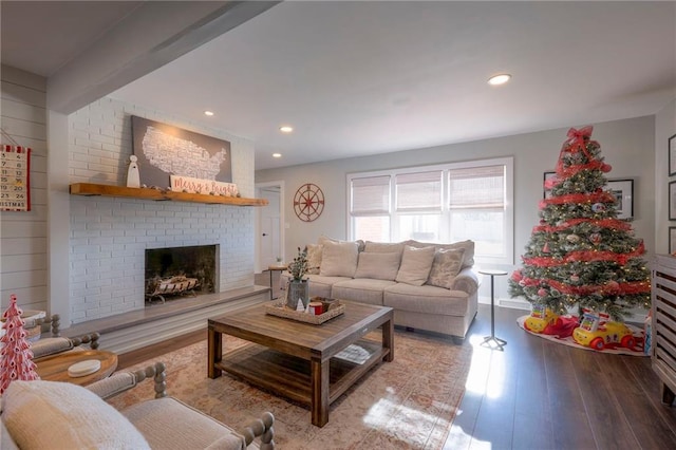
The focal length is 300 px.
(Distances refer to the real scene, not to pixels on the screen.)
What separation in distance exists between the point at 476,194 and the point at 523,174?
0.63 m

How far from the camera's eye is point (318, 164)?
591 centimetres

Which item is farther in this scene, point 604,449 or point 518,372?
point 518,372

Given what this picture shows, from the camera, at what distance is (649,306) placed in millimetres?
2699

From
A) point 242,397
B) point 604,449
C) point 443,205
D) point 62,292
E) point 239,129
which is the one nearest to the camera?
point 604,449

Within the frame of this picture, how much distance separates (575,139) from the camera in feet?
10.3

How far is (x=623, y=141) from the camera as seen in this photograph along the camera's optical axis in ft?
11.6

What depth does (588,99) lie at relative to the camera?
9.64 ft

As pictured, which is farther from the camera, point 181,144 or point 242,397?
point 181,144

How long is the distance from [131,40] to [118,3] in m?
0.18

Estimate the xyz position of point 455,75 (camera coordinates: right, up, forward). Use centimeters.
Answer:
(96, 122, 242)

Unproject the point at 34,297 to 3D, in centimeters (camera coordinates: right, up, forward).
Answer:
(-248, -59, 243)

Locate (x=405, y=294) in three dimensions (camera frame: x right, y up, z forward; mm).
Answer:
(709, -731, 3148)

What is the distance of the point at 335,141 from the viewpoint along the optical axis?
4395mm

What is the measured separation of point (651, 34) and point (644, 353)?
102 inches

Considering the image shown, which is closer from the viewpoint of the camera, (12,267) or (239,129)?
(12,267)

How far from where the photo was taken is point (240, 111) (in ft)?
10.6

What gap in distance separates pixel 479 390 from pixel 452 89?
8.05 feet

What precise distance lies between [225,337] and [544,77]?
3.80m

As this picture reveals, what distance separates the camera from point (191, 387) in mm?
2137

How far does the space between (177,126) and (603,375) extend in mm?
4684

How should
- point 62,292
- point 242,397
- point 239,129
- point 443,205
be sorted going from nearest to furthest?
1. point 242,397
2. point 62,292
3. point 239,129
4. point 443,205

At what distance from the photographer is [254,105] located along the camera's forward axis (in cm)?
306
